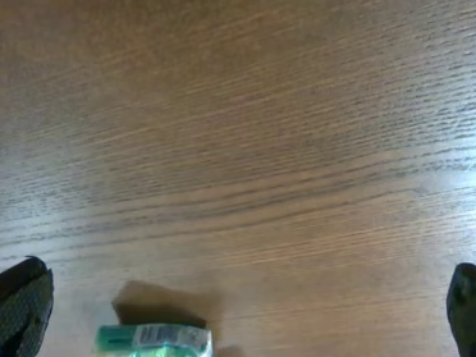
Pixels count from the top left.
pre-approach end effector alignment for the green packet: 5.8 cm to the left, then 15.2 cm down
the green packet forward offset from fingertips along the approach axis: 10.4 cm
